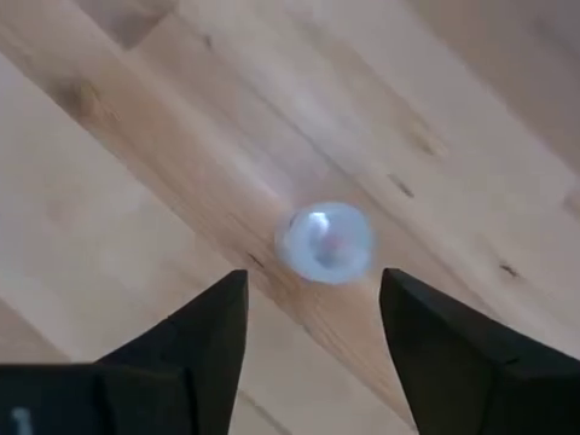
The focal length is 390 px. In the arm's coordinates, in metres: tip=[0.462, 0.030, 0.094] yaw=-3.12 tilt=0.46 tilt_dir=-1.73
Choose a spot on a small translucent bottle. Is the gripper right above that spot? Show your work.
Small translucent bottle: at (324, 259)
Going straight down, the gripper lands at: (282, 273)
Error right in the image ~ 0.011 m
Error up in the image ~ 0.008 m
Image right, in the arm's axes = (cos(yaw), sin(yaw)) = (cos(-3.12), sin(-3.12)) = (-1.000, -0.022)
Image up, in the arm's axes = (-sin(yaw), cos(yaw)) = (0.022, -1.000)
Move = error right * image right + error up * image up = 0.011 * (-1.000, -0.022) + 0.008 * (0.022, -1.000) = (-0.011, -0.008) m
Target = tip + move = (0.462, 0.030) + (-0.011, -0.008) = (0.451, 0.022) m
Length of the move = sqrt((-0.011)**2 + (-0.008)**2) = 0.014 m
Lined up (within 0.02 m)? 0.014 < 0.02, so yes
